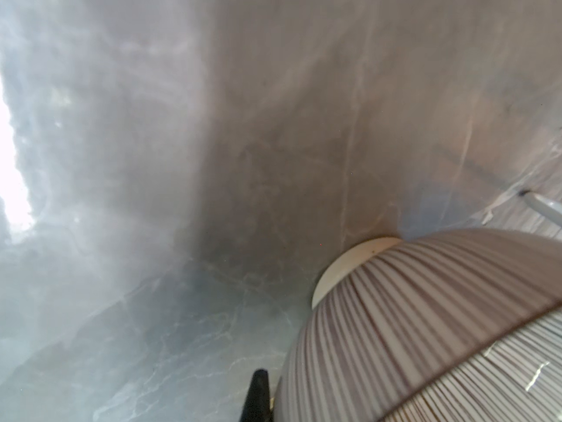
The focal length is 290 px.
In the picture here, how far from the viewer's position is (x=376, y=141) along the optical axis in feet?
0.285

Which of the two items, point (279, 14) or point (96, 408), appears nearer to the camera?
point (279, 14)

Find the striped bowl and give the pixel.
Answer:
[469,348]

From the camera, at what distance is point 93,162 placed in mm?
64

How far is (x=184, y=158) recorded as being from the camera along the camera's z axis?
0.070 m

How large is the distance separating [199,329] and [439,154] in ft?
0.333

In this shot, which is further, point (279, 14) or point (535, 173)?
point (535, 173)

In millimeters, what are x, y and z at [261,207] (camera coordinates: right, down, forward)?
(-6, -1, 85)

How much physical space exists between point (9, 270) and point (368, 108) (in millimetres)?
96

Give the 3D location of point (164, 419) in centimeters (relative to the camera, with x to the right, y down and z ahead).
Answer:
(-5.1, 8.6, 12.9)

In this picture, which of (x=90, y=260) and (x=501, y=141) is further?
(x=501, y=141)

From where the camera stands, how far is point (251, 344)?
0.121 m

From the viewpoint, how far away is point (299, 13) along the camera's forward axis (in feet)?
0.204

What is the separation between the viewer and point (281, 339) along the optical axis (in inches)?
5.00

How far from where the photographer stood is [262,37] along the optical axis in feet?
0.204

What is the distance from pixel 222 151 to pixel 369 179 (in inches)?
1.90

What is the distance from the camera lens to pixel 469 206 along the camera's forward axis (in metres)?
0.122

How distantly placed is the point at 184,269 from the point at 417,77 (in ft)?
0.274
